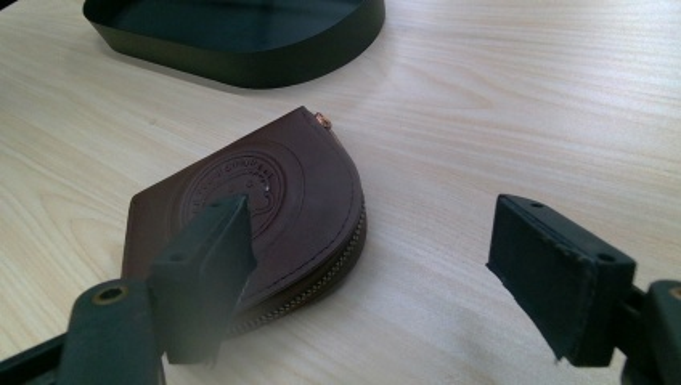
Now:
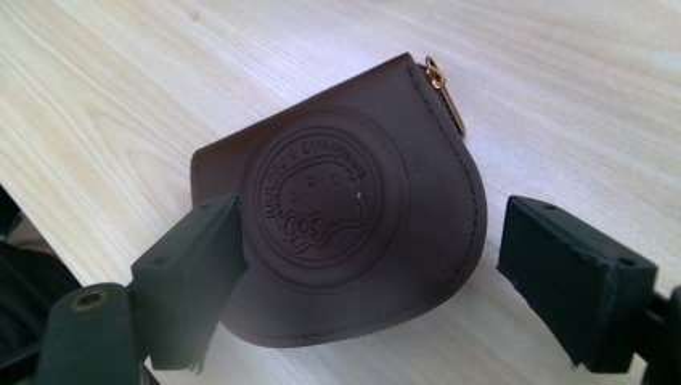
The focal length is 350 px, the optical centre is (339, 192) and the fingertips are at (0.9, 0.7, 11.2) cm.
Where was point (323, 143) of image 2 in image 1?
[242, 162]
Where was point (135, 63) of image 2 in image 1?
[95, 156]
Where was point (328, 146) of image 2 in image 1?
[245, 163]
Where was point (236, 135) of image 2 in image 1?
[174, 174]
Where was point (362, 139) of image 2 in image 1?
[271, 155]
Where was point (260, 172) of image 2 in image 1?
[191, 190]
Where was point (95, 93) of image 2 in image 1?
[49, 181]
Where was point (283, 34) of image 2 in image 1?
[221, 126]
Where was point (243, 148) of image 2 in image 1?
[178, 179]
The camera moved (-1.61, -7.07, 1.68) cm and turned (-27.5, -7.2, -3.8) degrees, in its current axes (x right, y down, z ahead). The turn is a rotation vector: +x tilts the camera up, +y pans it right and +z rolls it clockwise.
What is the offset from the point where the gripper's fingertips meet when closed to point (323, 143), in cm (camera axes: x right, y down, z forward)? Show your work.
In image 1: (242, 162)
Lens distortion: small
Without the rotation = (242, 162) rotated by (27.5, 7.2, 3.8) degrees = (284, -33)
Shift in y = -33 - 143 = -176 px
Pixels from centre = -33 - 192 = -225 px
Depth = (focal length · move down - pixels from centre · move ahead) / shift = (350 · (-7.07) - (-225) · 1.68) / (-176) = (-2474.5 - (-378)) / (-176) = -2096.5 / (-176) = 11.9 cm
Right of the camera = (x - centre x) · depth / focal length = (323 - 339) · 11.9 / 350 = -0.5 cm
Down from the camera = (y - centre y) · depth / focal length = (143 - 192) · 11.9 / 350 = -1.7 cm
From the fingertips = (right, down, depth) - fingertips = (-0.5, -1.7, 11.9) - (0.9, 0.7, 11.2) = (-1.4, -2.4, 0.7) cm
Between the fingers? no
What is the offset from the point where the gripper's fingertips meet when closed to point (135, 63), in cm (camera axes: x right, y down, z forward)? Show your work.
In image 1: (95, 156)
Lens distortion: small
Without the rotation = (95, 156) rotated by (27.5, 7.2, 3.8) degrees = (126, -45)
Shift in y = -45 - 63 = -108 px
Pixels from centre = -45 - 192 = -237 px
Depth = (focal length · move down - pixels from centre · move ahead) / shift = (350 · (-7.07) - (-237) · 1.68) / (-108) = (-2474.5 - (-398.16)) / (-108) = -2076.34 / (-108) = 19.2 cm
Right of the camera = (x - centre x) · depth / focal length = (135 - 339) · 19.2 / 350 = -11.2 cm
Down from the camera = (y - centre y) · depth / focal length = (63 - 192) · 19.2 / 350 = -7.1 cm
From the fingertips = (right, down, depth) - fingertips = (-11.2, -7.1, 19.2) - (0.9, 0.7, 11.2) = (-12.1, -7.8, 8.0) cm
Between the fingers? no
